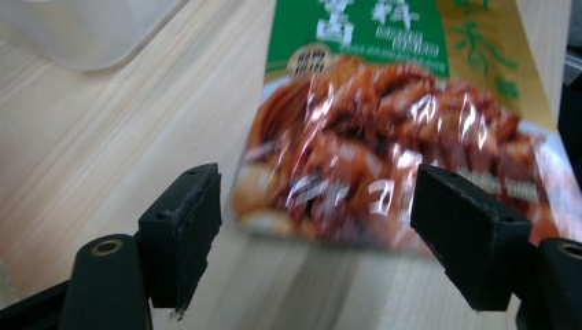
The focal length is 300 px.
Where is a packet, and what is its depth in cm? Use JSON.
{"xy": [402, 85], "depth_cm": 15.6}
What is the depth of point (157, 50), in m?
0.169
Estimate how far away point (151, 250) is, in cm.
6.7
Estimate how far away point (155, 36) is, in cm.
17.3
